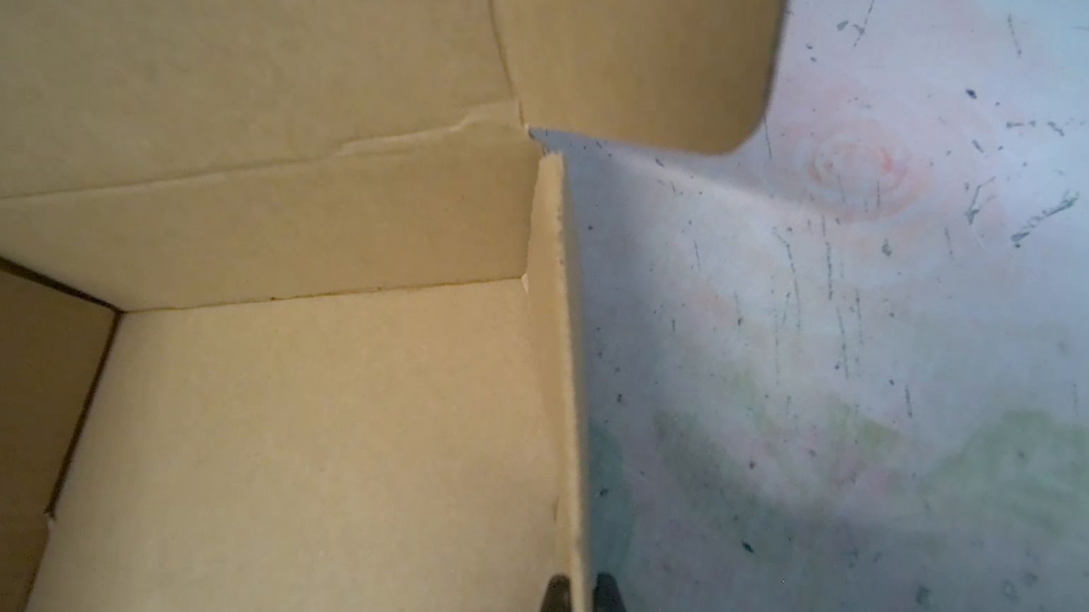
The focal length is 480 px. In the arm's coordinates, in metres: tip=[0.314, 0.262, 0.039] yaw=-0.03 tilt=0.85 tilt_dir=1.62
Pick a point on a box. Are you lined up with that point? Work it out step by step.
Box: at (238, 368)
Going straight down, the gripper lands at: (580, 586)
Gap right in the image ≈ -0.102 m
Gap up in the image ≈ 0.054 m
Image right, in the arm's axes = (cos(yaw), sin(yaw)) = (cos(-0.03), sin(-0.03)) = (1.000, -0.030)
Image up, in the arm's axes = (-sin(yaw), cos(yaw)) = (0.030, 1.000)
Move = gap right × image right + gap up × image up = -0.102 × (1.000, -0.030) + 0.054 × (0.030, 1.000) = (-0.100, 0.057) m
Goal = tip + move = (0.314, 0.262) + (-0.100, 0.057) = (0.214, 0.319) m
Distance to move = √((-0.100)² + 0.057²) = 0.115 m
Lined up (within 0.02 m)? 0.115 ≥ 0.02, so no
